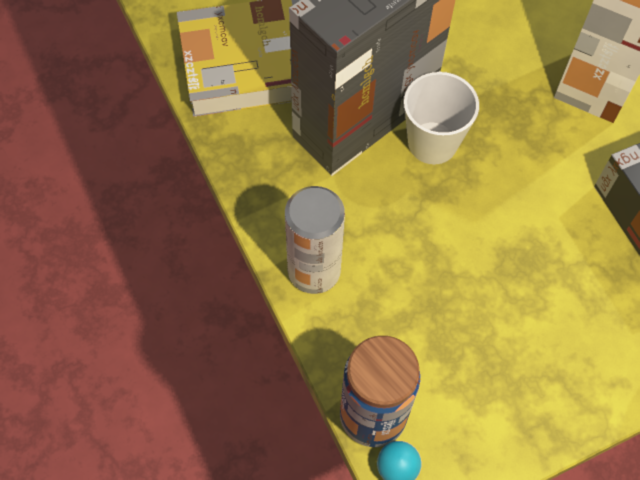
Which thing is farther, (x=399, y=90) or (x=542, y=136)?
(x=542, y=136)

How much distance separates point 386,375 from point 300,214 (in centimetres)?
16.5

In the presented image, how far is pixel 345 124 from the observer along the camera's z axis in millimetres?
942

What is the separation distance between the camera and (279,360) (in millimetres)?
1694

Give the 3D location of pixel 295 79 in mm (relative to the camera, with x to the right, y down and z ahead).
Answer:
(-24, -155, 929)

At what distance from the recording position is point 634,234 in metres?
0.97

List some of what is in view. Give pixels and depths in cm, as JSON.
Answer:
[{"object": "cup", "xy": [438, 113], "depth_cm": 102.8}, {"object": "ball", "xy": [399, 461], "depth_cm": 84.7}]

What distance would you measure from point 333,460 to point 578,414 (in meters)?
0.77

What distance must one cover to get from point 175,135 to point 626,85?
1085 mm

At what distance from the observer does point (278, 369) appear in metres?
1.69

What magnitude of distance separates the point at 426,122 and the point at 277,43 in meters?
0.18

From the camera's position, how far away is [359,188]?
39.74 inches

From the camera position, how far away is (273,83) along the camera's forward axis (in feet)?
3.38

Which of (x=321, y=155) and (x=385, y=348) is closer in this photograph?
(x=385, y=348)

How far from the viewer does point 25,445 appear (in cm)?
162.5

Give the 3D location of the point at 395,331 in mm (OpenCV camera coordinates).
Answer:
(74, 90, 941)

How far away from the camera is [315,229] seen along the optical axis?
2.753 feet

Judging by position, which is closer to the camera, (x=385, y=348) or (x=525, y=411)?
(x=385, y=348)
